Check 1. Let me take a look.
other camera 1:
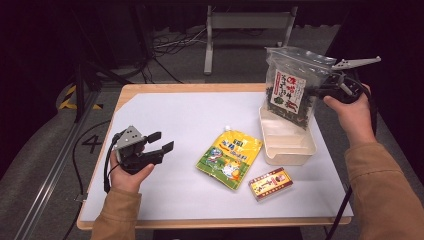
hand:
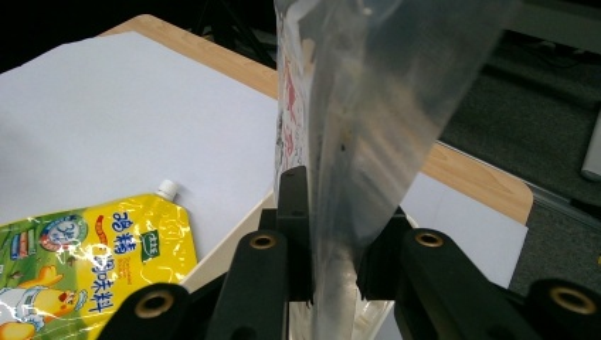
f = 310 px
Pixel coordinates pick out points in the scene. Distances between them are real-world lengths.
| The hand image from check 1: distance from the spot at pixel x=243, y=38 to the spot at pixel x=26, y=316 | 155 cm |
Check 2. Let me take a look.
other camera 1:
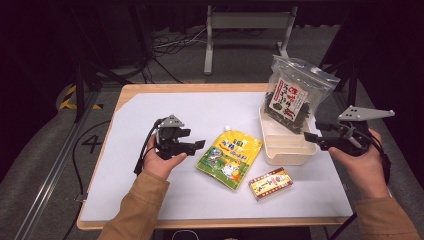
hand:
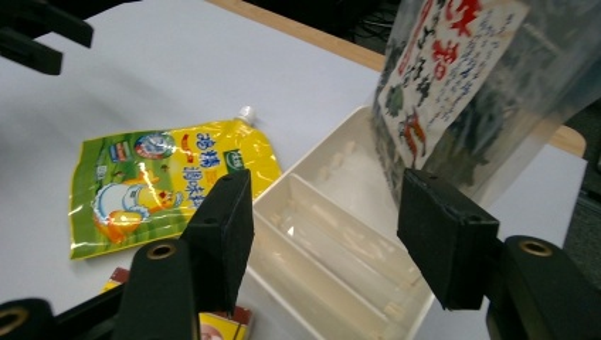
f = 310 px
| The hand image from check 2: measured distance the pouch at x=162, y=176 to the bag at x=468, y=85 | 28 cm |
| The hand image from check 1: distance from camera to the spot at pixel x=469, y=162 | 41 cm |
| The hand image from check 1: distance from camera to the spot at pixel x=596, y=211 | 109 cm |
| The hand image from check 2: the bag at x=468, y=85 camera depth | 17 cm |
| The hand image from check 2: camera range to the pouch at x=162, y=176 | 32 cm |
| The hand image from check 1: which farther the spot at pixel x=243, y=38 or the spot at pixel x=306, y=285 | the spot at pixel x=243, y=38 |
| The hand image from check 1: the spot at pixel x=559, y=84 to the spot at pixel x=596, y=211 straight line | 75 cm |
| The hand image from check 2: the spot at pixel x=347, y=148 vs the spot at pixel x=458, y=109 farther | the spot at pixel x=347, y=148 |
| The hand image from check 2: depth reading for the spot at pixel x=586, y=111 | 143 cm |
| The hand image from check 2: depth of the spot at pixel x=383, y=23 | 191 cm |
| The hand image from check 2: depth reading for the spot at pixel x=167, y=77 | 45 cm |
